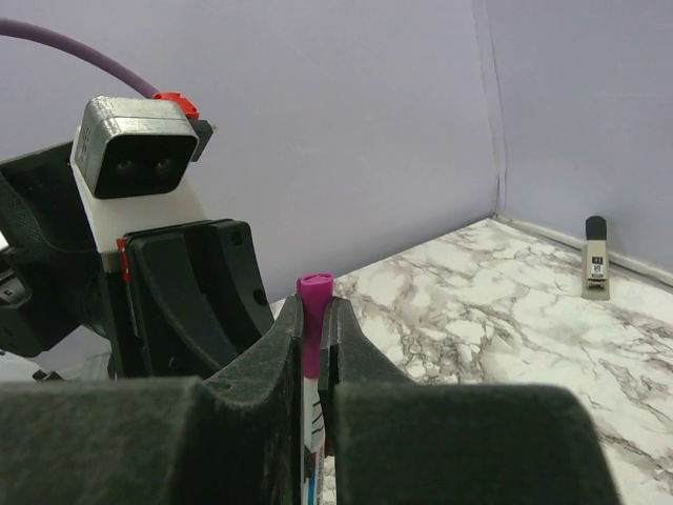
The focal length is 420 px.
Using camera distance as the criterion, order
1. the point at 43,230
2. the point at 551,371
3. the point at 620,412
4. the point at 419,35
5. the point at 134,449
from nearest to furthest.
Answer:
1. the point at 134,449
2. the point at 43,230
3. the point at 620,412
4. the point at 551,371
5. the point at 419,35

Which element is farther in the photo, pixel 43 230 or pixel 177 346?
pixel 43 230

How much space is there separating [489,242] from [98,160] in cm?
69.9

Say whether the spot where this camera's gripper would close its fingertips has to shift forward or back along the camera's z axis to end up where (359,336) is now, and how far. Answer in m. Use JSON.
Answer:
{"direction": "back", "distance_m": 0.045}

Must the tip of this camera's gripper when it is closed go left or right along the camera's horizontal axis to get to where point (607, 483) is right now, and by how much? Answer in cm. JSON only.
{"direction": "right", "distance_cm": 2.7}

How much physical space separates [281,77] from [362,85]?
0.138 metres

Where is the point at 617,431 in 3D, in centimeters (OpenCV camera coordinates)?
(26.5, 16.8, 38.8)

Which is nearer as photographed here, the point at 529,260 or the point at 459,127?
the point at 529,260

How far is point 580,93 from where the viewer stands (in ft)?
1.980

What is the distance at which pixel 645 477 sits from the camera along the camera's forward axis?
1.142 feet

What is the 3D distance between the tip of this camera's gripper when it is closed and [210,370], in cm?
6.4

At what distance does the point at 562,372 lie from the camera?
1.518ft

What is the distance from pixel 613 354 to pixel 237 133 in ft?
1.946

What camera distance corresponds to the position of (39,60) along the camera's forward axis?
52.7 cm

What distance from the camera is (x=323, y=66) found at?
660 millimetres

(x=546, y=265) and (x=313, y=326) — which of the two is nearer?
(x=313, y=326)

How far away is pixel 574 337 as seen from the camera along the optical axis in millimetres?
505

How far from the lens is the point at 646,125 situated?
53.3 centimetres

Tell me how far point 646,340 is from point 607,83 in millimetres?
345

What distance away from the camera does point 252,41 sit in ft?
2.008

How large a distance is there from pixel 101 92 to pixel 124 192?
0.476 metres

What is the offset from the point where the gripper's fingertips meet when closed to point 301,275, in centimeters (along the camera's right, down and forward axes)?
(-6.3, 2.0, 62.9)

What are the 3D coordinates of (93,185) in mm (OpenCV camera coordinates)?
(-106, -30, 178)

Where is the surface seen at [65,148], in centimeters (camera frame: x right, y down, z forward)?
(-14.7, -5.7, 22.1)

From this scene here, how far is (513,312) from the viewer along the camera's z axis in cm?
57.0

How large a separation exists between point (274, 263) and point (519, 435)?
733mm

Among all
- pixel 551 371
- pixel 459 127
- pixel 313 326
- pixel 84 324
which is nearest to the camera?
pixel 313 326
